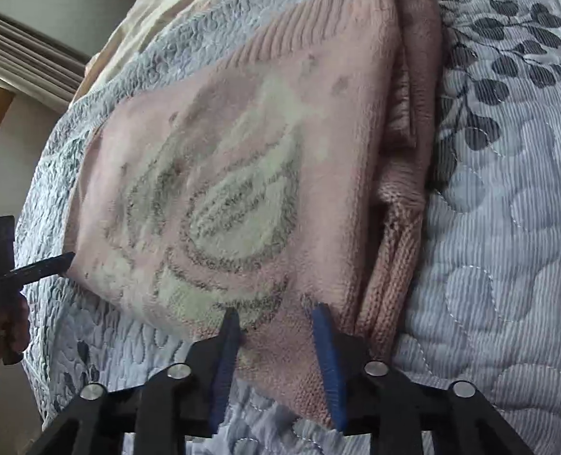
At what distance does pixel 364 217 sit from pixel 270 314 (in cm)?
6.1

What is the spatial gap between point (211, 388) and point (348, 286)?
0.067 meters

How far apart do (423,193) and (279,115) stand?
0.305 feet

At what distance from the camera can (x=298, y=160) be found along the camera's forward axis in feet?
0.484

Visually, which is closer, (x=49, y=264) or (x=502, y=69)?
(x=502, y=69)

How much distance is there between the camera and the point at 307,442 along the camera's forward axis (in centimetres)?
12.6

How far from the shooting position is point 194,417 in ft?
0.198

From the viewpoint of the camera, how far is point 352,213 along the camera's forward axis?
11.8cm

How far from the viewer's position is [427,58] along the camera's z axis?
0.131 m

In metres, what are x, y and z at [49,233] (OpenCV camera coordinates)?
(-0.475, 0.006, 0.470)

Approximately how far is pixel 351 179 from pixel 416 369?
3.49 inches

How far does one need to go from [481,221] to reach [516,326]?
0.164ft

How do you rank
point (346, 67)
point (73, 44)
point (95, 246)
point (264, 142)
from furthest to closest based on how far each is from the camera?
point (73, 44) → point (95, 246) → point (264, 142) → point (346, 67)

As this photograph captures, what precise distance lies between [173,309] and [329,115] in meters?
0.143

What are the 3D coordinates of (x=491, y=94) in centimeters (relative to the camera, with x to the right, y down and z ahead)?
(11.2, -7.3, 11.6)

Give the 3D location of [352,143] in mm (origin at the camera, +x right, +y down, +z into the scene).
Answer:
(32, -38, 126)

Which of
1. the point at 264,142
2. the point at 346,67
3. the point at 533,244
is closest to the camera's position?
the point at 533,244

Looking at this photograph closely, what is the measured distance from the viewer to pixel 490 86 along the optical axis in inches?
4.57

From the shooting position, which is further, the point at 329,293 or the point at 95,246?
the point at 95,246

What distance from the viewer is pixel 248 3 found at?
1.063 ft

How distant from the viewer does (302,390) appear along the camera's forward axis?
4.41 inches

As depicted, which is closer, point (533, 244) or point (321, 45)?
point (533, 244)

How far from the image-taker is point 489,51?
0.387 ft
